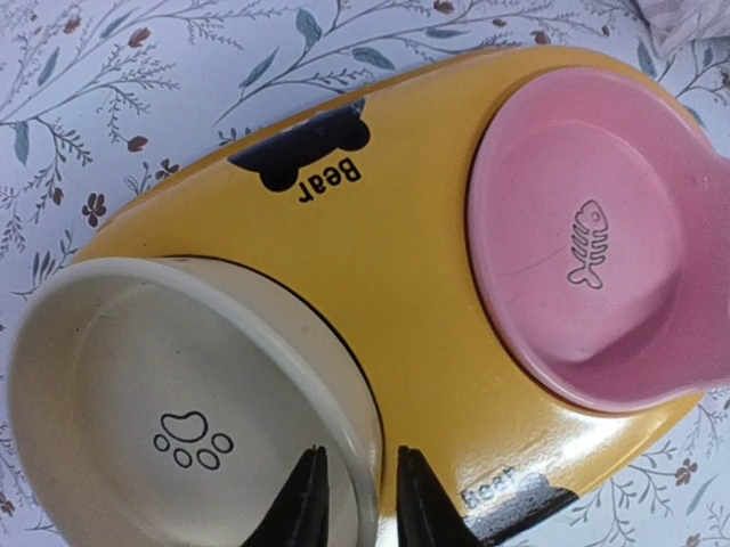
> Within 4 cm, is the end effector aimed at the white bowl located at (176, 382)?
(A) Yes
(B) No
B
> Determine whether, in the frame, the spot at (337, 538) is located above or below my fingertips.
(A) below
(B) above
A
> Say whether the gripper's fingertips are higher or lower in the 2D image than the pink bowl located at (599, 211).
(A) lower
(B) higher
A
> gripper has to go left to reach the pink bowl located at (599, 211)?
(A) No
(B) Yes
A
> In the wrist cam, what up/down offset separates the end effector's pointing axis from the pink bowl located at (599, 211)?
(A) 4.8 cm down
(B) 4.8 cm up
B
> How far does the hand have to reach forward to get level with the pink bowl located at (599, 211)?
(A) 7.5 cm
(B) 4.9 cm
A
